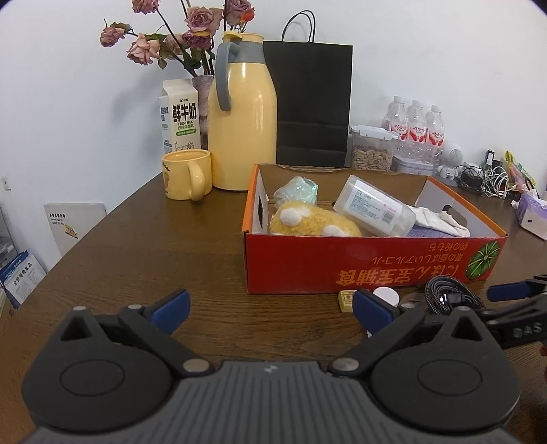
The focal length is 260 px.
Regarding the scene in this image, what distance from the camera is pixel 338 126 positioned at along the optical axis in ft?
1.79

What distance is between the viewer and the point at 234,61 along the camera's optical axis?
1.275 ft

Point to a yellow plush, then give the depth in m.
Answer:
[308,222], 0.255 m

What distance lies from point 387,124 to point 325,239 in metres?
0.56

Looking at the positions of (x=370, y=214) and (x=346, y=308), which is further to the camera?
(x=370, y=214)

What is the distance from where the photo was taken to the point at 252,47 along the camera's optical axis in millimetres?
387

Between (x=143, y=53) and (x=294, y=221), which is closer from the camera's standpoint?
(x=294, y=221)

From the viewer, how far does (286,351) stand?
190 millimetres

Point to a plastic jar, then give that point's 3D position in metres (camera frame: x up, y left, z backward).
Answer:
(373, 207), at (0.021, -0.101, -0.241)

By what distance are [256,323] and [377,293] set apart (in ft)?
0.40

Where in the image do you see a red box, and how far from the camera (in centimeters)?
(359, 266), 22.8 centimeters

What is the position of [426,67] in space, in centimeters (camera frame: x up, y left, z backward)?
(46.7, -45.0, -53.2)

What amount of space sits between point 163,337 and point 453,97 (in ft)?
2.90

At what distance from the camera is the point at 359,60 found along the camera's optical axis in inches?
21.83

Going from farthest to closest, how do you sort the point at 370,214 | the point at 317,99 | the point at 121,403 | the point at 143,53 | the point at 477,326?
the point at 317,99 > the point at 143,53 > the point at 370,214 > the point at 477,326 > the point at 121,403

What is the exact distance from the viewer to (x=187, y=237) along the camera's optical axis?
1.121ft

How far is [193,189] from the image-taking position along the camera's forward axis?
40.3 cm

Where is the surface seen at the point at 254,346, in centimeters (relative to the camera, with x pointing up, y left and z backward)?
(-9.7, 1.4, -19.4)

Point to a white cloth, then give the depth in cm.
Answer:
(441, 219), 29.9 cm

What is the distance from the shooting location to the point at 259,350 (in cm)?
19.1

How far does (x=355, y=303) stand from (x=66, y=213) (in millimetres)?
1172
